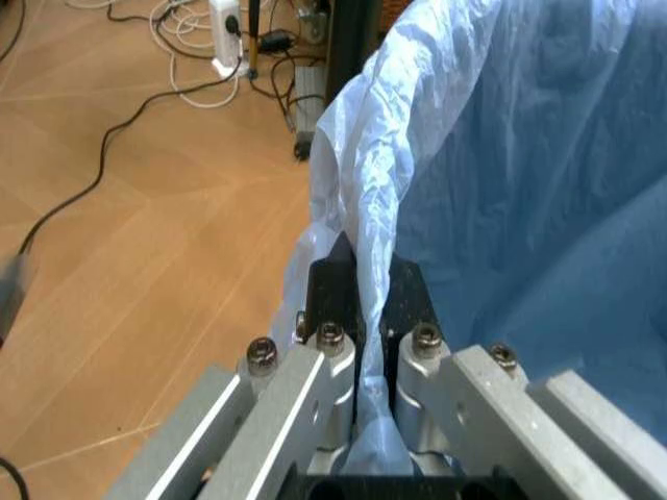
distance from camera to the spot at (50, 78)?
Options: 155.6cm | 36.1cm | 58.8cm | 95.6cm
95.6cm
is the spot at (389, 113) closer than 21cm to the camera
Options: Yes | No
Yes
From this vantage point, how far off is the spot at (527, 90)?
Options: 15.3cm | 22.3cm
15.3cm
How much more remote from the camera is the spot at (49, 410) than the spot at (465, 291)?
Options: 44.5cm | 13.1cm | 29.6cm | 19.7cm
29.6cm
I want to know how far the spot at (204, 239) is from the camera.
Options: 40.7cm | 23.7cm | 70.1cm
70.1cm
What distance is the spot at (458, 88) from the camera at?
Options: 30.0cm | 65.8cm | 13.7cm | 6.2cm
13.7cm
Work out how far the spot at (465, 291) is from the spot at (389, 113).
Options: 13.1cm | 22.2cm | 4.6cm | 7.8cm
13.1cm
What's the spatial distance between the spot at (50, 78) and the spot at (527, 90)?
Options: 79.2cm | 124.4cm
124.4cm
